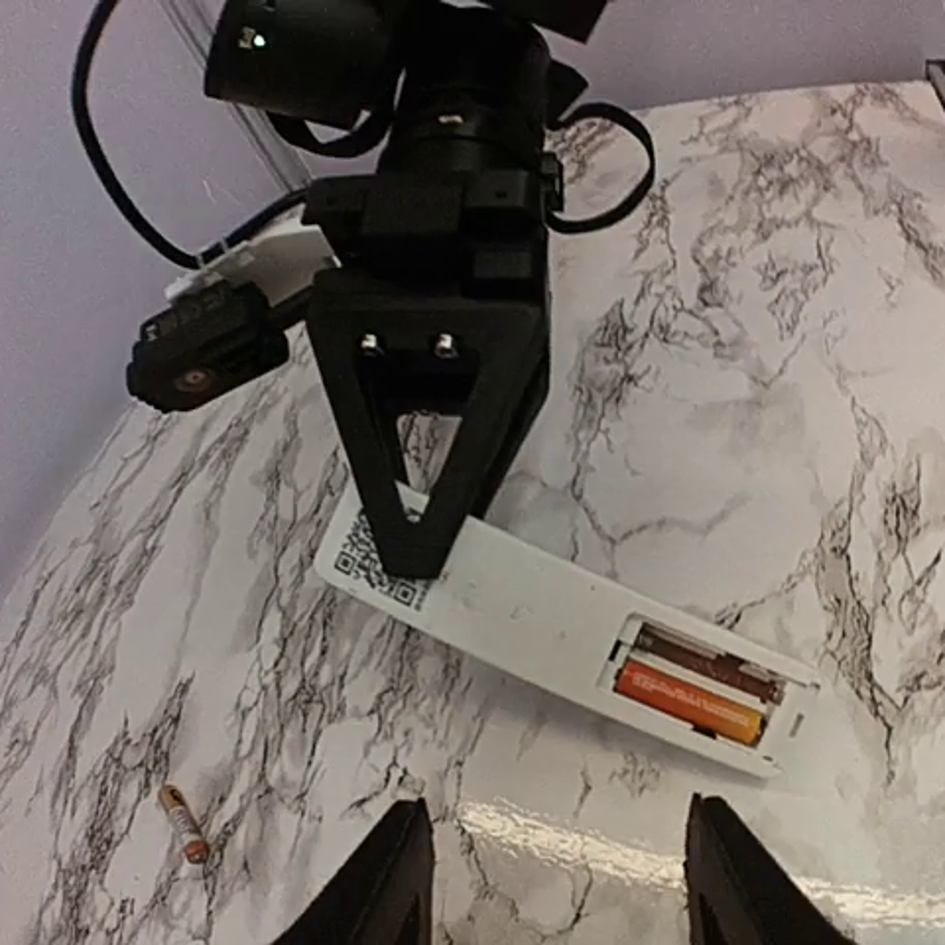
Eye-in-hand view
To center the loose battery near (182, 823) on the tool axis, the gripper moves 165 mm left and 147 mm down.
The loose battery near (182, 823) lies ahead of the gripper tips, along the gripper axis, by 92 mm.
